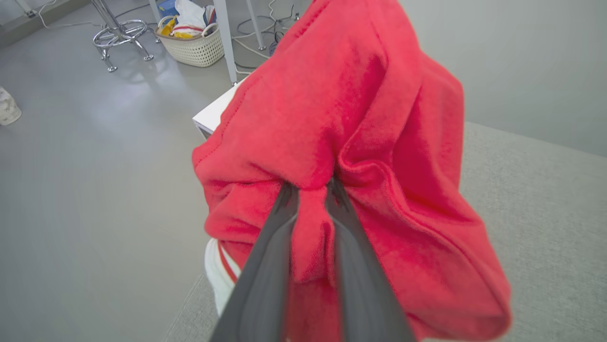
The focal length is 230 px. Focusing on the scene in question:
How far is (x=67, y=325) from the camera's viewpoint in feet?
1.804

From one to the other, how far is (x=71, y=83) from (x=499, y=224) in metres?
1.778

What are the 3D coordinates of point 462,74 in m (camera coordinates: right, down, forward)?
(0.331, -0.184, 0.471)

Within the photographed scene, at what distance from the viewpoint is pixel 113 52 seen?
1.307 meters

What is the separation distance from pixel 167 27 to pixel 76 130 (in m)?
0.610

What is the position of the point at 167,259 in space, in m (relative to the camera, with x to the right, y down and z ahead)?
(-0.372, 0.265, 0.626)

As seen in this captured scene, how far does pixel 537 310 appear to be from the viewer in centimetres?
18.1

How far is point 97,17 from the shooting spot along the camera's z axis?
1609 millimetres

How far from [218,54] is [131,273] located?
3.160ft

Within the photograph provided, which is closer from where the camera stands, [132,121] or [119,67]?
[132,121]

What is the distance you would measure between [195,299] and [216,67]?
44.20 inches

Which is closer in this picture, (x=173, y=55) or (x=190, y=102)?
(x=190, y=102)

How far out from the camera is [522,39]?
0.378 metres

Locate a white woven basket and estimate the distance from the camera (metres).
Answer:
(192, 44), 1.006 metres

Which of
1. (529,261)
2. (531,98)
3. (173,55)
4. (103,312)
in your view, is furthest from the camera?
(173,55)

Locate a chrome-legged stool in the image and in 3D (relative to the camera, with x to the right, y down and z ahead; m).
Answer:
(118, 38), at (-0.950, -0.645, 1.155)

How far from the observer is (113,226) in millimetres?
697

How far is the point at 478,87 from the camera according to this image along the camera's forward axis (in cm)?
47.4

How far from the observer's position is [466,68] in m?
0.458
